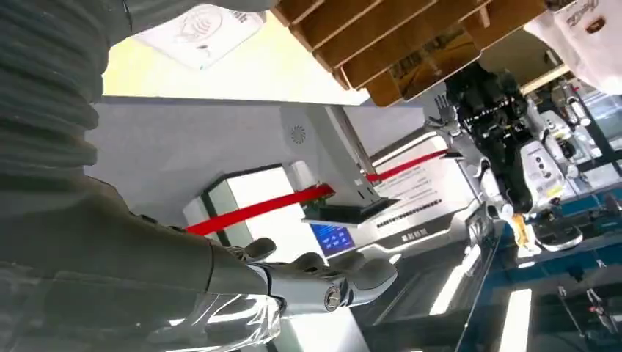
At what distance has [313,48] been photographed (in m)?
0.204

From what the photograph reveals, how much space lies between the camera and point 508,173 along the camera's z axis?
1869 millimetres

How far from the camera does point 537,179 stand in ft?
5.917

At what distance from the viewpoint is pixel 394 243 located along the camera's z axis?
8.520m

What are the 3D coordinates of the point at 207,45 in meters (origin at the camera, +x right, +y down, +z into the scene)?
(-0.088, -0.113, 0.268)

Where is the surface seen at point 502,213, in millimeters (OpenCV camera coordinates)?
(1098, 200, 1815)

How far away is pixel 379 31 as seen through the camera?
0.676ft

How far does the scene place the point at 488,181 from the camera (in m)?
1.831

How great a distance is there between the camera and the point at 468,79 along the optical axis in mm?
2013

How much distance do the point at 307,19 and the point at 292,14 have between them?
21 millimetres

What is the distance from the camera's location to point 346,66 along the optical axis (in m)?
0.244

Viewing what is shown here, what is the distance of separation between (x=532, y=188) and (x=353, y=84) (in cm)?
198.4

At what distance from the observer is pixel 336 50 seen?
0.711 feet

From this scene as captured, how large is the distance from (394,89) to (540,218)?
2105mm

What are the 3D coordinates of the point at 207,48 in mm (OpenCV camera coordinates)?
(-90, -112, 272)
